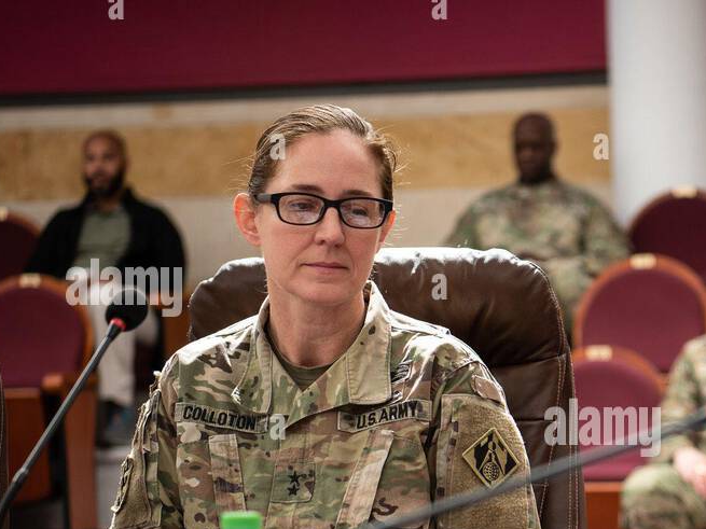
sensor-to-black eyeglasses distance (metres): 2.01
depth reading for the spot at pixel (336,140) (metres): 2.03
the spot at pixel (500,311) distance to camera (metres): 2.22
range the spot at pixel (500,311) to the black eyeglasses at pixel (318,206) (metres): 0.29
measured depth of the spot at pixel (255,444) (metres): 2.06
